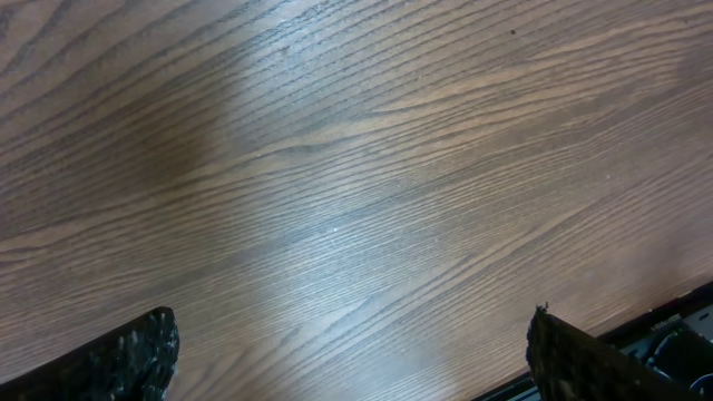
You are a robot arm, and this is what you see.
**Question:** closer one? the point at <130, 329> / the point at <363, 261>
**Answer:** Going with the point at <130, 329>.

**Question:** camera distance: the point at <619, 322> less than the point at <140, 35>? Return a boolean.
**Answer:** false

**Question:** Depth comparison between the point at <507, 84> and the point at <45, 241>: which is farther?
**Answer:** That would be the point at <507, 84>.

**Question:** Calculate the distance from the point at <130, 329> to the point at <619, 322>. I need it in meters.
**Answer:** Roughly 0.568 m in a straight line.

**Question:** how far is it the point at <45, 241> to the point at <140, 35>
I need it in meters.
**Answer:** Close to 0.156 m.

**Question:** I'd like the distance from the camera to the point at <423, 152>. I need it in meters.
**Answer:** Close to 0.302 m.

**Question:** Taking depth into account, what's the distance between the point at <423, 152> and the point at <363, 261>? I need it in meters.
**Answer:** Around 0.109 m, point to point.

